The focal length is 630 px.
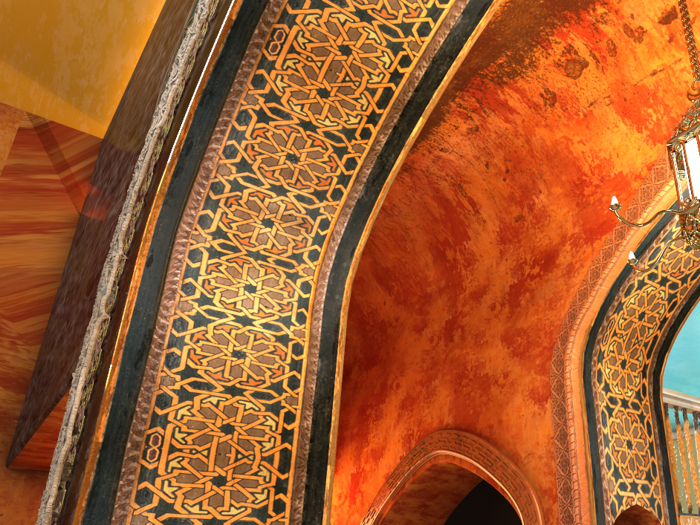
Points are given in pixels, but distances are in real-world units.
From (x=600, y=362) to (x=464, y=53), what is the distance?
279cm

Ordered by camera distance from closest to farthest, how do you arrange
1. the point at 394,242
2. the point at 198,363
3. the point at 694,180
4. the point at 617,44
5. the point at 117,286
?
the point at 694,180 → the point at 198,363 → the point at 117,286 → the point at 617,44 → the point at 394,242

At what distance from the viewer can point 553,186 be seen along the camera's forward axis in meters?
5.45

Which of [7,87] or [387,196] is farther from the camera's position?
[7,87]

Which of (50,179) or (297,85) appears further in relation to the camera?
(50,179)

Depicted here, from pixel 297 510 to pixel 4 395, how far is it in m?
4.78

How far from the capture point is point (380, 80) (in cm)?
361

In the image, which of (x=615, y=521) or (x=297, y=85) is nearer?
(x=297, y=85)

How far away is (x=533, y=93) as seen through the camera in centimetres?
517

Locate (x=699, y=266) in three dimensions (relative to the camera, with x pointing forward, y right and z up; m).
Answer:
(4.92, 2.95, -0.01)

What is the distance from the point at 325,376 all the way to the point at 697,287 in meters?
3.45

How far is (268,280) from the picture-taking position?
3768mm

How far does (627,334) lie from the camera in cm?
502

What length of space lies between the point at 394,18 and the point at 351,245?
130 cm

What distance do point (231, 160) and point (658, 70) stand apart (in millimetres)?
3114

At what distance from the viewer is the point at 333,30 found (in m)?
3.43

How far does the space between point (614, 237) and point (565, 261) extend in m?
0.56

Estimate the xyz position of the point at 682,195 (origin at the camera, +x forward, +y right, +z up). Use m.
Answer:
(3.03, 1.69, 0.36)

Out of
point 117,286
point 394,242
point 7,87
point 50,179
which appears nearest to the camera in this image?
point 117,286

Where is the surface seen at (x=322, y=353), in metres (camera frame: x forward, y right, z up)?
(3.75, -0.15, -0.52)

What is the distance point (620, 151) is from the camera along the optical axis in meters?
4.86

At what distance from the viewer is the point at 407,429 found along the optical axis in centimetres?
671

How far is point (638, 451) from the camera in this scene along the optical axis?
187 inches
